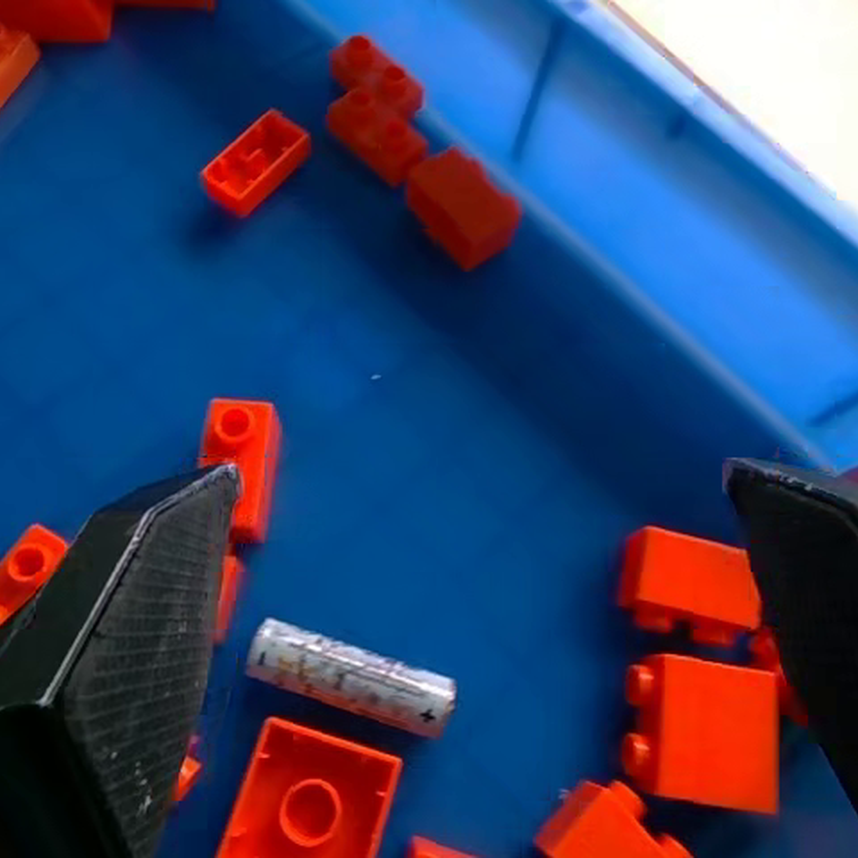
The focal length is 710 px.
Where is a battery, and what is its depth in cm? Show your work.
Position in the image: (351, 676)
Edges: (250, 644), (451, 713)
Span in the image = sqrt((451 - 250)^2 + (713 - 644)^2) = 213 px
Actual span ≈ 4.4 cm
Depth = focal length * actual span / span in the image = 710 * 4.4 / 213 = 14.7 cm
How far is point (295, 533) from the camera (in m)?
0.17
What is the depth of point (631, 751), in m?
0.15
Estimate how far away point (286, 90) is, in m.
0.21
